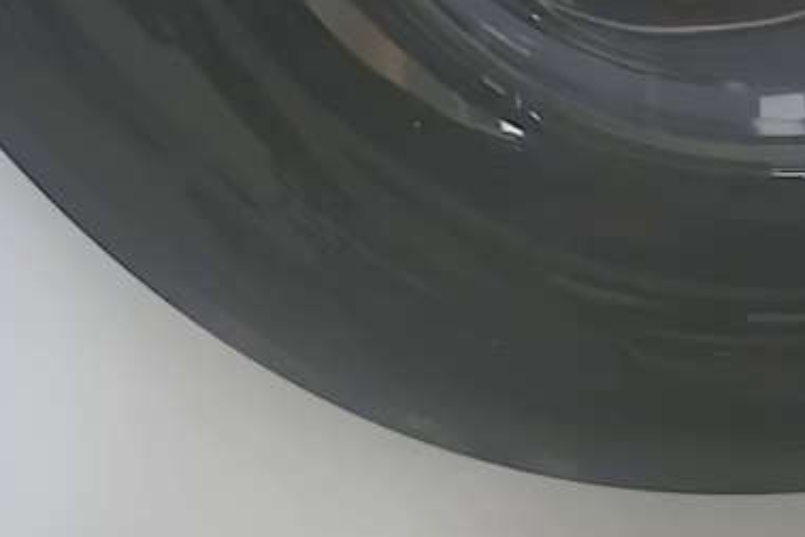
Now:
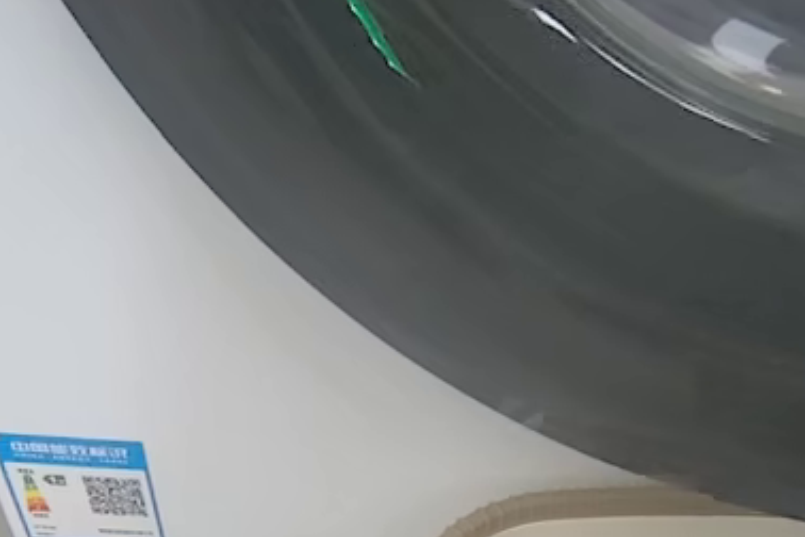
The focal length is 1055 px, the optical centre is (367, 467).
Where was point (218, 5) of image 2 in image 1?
[133, 135]
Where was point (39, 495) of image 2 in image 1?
out of view
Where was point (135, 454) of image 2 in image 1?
out of view
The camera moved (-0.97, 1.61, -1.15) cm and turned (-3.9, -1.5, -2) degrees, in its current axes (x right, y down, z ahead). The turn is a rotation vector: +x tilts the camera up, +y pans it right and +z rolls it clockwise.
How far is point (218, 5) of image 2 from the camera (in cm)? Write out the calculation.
In image 1: (133, 135)
Lens distortion: small
Corrected for the turn = (133, 135) rotated by (3.9, 1.5, 2) degrees = (170, 49)
Disparity in x = 170 − 218 = -48 px
Pixels from centre = 170 − 367 = -197 px
Depth = (focal length × move right − pixels from centre × move ahead) / disparity = (1055 × (-0.97) − (-197) × (-1.15)) / (-48) = (-1023.35 − 226.55) / (-48) = -1249.9 / (-48) = 26.0 cm
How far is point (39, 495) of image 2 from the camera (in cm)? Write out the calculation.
In image 1: out of view, so can't triangulate
Estimated depth ≈ 45.1 cm
